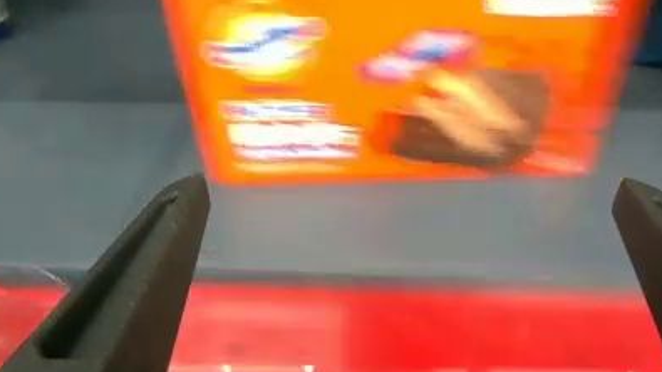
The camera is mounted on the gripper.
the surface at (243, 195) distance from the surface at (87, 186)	3.1 inches
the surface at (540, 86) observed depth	9.5 inches
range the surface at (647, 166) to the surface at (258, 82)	7.7 inches
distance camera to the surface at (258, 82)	9.7 inches
